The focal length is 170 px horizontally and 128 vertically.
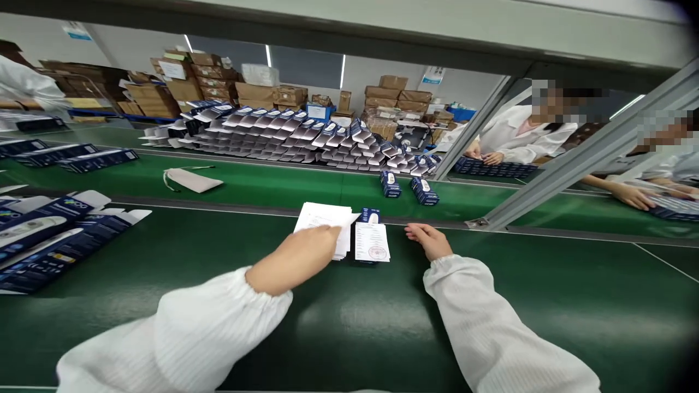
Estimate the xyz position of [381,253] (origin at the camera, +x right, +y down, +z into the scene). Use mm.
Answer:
(71, 145, 338)

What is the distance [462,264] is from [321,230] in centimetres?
26.6

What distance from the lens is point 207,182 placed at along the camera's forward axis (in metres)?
0.541

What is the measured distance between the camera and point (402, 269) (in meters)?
0.367

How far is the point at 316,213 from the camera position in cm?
36.7

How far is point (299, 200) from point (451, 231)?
1.576 feet

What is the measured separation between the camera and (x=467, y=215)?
1.829 feet

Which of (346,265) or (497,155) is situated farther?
(497,155)

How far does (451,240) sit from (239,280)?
0.564 m

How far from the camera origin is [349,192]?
616 millimetres

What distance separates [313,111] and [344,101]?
2.205ft

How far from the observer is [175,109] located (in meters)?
3.127

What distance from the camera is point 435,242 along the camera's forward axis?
35.6 cm

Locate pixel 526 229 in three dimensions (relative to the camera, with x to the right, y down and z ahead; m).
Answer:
(0.552, 0.128, 0.524)

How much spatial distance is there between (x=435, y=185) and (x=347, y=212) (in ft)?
1.885

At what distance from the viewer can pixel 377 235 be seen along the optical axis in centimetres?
37.4

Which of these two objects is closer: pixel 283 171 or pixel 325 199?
pixel 325 199

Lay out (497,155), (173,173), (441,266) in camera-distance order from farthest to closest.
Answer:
(497,155) > (173,173) > (441,266)

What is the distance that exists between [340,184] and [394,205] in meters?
0.220

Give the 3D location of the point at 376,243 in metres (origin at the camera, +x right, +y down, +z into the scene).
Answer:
(0.064, 0.125, 0.356)

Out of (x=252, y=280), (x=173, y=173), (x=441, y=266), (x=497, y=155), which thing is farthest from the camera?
(x=497, y=155)

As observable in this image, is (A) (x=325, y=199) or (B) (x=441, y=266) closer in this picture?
(B) (x=441, y=266)

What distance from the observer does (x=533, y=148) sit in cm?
90.3
